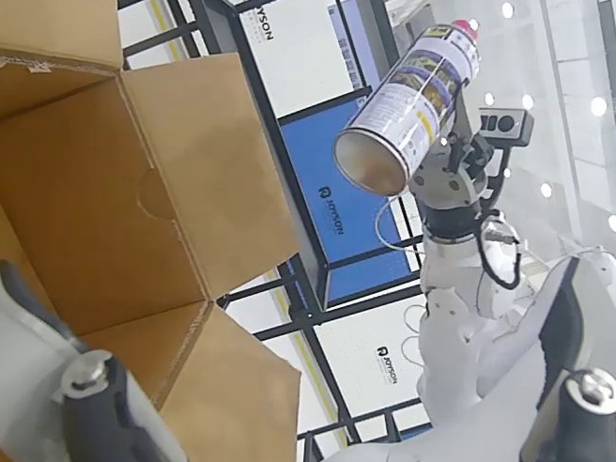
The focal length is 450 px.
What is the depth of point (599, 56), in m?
5.243
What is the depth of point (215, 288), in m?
0.456
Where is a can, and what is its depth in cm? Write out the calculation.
Location: (392, 130)
Opposite edges: (382, 83), (446, 127)
Size in the image = sqrt((446 - 382)**2 + (127 - 83)**2) = 78 px
Actual size ~ 6.3 cm
Distance from the camera = focal length * actual size / size in the image = 450 * 6.3 / 78 = 36.3 cm
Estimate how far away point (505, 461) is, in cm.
43.3
